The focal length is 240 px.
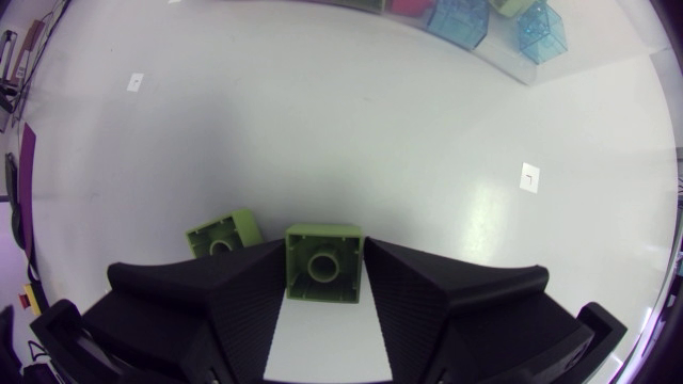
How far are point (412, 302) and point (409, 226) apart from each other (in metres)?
0.050

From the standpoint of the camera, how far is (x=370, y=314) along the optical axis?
0.116m

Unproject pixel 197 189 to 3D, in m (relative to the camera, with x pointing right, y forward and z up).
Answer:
(-0.077, 0.125, -0.005)

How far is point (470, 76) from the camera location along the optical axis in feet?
0.366

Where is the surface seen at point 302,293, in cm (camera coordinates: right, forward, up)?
(-1.6, 11.9, -6.1)

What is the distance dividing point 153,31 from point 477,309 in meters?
0.257

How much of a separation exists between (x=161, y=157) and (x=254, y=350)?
125 mm

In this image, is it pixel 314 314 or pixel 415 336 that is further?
pixel 314 314

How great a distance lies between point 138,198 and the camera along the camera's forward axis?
0.130 meters

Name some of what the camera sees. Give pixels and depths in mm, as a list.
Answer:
- light green square plastic brick [322, 271]: 124 mm

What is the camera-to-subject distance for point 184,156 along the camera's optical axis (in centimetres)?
12.6

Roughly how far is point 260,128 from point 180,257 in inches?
3.75

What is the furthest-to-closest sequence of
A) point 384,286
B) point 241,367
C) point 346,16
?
point 346,16
point 384,286
point 241,367

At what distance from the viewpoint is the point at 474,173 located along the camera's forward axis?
111 millimetres

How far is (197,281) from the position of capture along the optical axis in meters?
0.053

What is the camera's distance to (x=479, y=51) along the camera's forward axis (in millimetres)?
105

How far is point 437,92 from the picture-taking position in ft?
0.372
